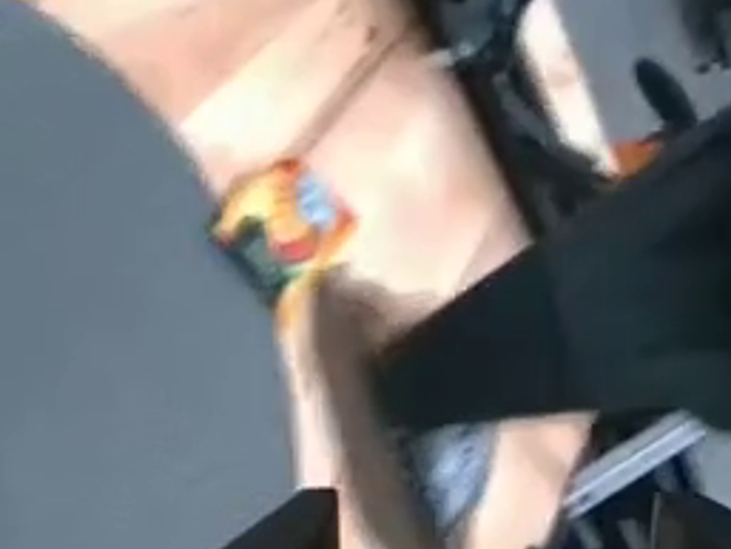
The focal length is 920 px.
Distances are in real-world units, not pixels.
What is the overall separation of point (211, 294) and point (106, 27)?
0.12m

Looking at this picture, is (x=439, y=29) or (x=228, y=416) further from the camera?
(x=439, y=29)

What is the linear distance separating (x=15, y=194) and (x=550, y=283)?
10.16 inches

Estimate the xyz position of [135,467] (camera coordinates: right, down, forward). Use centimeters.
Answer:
(-9.2, 7.8, 37.0)

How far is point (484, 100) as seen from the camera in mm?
620

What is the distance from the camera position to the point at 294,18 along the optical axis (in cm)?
49.5

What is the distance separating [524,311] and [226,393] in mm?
284

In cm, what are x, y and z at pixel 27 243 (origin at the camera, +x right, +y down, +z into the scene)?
(-12.4, -1.1, 35.0)

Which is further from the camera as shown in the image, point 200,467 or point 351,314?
point 200,467

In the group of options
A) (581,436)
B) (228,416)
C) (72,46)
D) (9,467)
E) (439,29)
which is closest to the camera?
(9,467)

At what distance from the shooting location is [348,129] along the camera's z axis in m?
0.52

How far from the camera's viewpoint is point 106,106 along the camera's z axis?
38.8 cm

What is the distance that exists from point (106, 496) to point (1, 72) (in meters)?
0.16

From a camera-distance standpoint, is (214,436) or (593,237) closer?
(593,237)

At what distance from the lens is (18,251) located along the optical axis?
0.35 m

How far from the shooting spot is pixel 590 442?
70.6cm

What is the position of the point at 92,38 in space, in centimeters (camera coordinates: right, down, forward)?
(-11.0, -9.4, 39.1)

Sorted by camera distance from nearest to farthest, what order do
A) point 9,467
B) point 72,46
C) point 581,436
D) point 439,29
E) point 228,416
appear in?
point 9,467 → point 72,46 → point 228,416 → point 439,29 → point 581,436

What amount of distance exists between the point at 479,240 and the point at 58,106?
31.2cm

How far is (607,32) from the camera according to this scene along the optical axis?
3.23 meters

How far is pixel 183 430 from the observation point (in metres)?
0.39

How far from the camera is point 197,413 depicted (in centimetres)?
39.9

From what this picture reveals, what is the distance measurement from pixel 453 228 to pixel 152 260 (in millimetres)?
246
